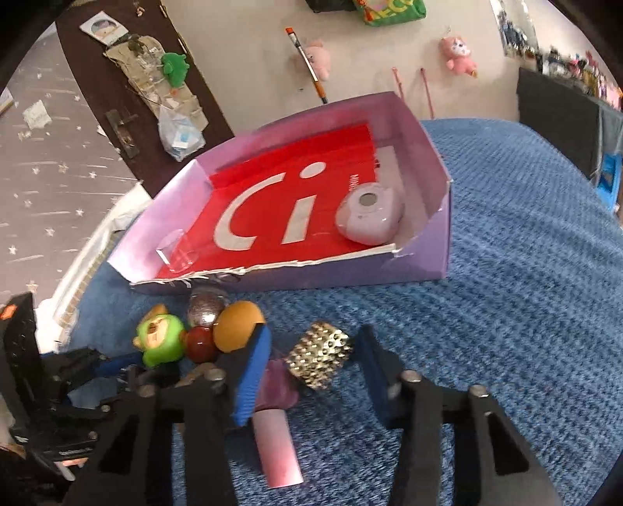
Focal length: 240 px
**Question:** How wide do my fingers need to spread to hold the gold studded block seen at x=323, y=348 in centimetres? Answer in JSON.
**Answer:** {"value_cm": 2.3}

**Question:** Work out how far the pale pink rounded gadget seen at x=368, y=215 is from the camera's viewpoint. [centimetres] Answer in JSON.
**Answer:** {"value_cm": 14.9}

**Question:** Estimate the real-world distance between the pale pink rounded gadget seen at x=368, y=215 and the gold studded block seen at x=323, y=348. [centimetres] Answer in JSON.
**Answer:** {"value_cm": 8.9}

